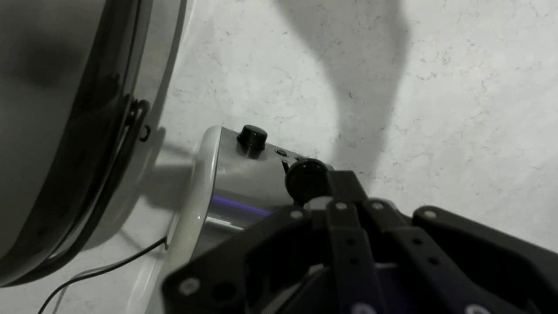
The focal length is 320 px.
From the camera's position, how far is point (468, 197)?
437 mm

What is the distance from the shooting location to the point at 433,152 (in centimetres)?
40.2

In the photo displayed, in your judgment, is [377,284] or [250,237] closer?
[377,284]

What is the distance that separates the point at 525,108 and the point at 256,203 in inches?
14.91

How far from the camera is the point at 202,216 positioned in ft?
0.611

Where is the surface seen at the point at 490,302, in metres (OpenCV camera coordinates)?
(0.047, 0.032, 0.071)

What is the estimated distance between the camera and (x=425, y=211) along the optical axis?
0.403 ft

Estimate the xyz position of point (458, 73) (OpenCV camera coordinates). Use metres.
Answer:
(0.203, -0.097, 0.367)

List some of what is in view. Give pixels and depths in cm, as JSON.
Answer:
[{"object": "round lever knob", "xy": [306, 179], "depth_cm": 22.2}]

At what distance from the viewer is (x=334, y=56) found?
340 millimetres

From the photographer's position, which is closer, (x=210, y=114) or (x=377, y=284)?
(x=377, y=284)

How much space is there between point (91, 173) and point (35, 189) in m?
0.033

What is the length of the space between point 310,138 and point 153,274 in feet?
0.855

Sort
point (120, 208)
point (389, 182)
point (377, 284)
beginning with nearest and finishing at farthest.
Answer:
1. point (377, 284)
2. point (120, 208)
3. point (389, 182)

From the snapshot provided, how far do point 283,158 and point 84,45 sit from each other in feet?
0.646

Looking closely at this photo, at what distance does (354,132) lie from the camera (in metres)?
0.377

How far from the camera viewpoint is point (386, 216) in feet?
0.395

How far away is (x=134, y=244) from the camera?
1.288 feet
